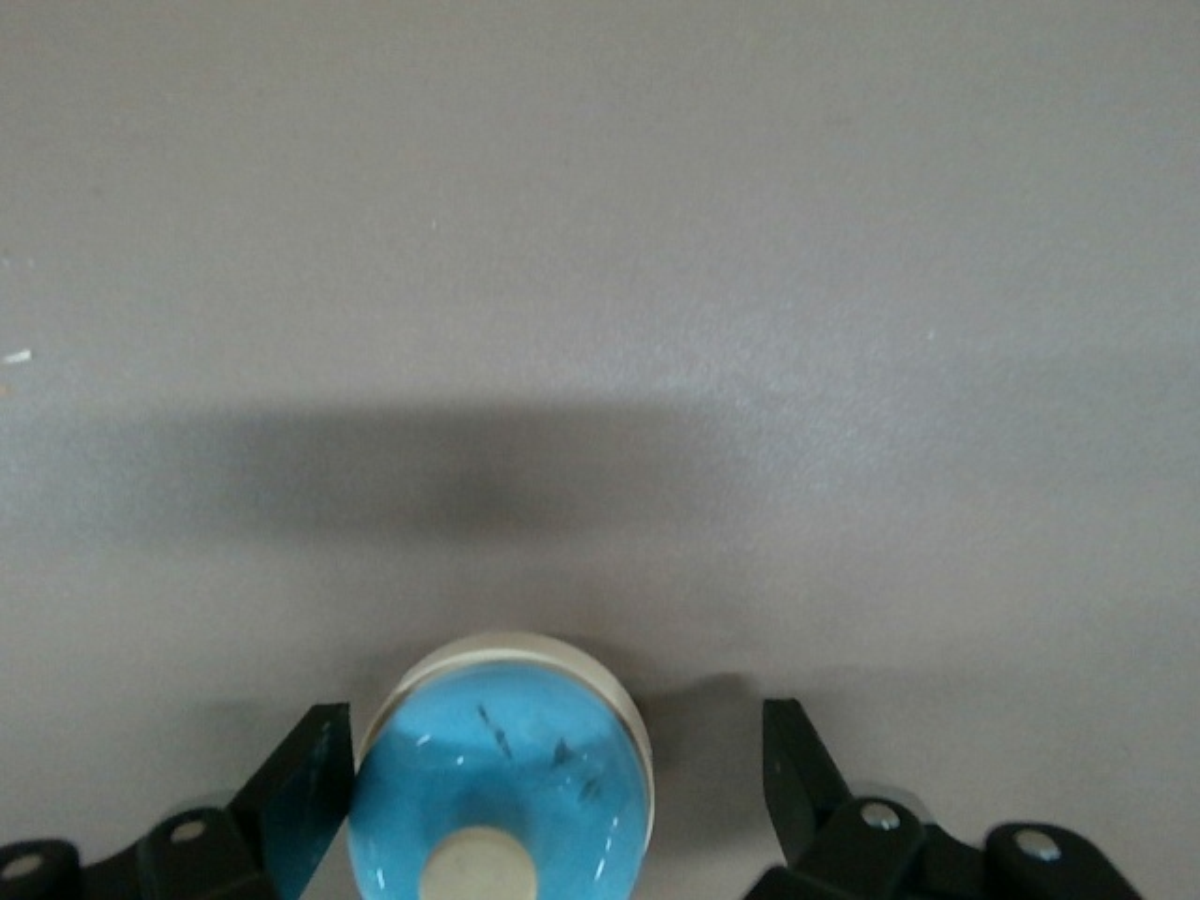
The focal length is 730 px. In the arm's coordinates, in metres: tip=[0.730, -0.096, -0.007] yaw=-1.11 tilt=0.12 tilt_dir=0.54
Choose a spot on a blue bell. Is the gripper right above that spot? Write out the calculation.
Blue bell: pixel (503, 767)
Where the gripper would land: (556, 717)
Offset right in the image ≈ -0.007 m
Offset up in the image ≈ 0.004 m
Image right, in the arm's axes = (cos(yaw), sin(yaw)) = (cos(-1.11), sin(-1.11)) = (0.445, -0.896)
Image up, in the arm's axes = (-sin(yaw), cos(yaw)) = (0.896, 0.445)
Move = offset right × image right + offset up × image up = -0.007 × (0.445, -0.896) + 0.004 × (0.896, 0.445) = (0.000, 0.008) m
Goal = tip + move = (0.730, -0.096) + (0.000, 0.008) = (0.730, -0.088) m
Length of the move = √(0.000² + 0.008²) = 0.008 m
Lined up (within 0.02 m)? 0.008 < 0.02, so yes
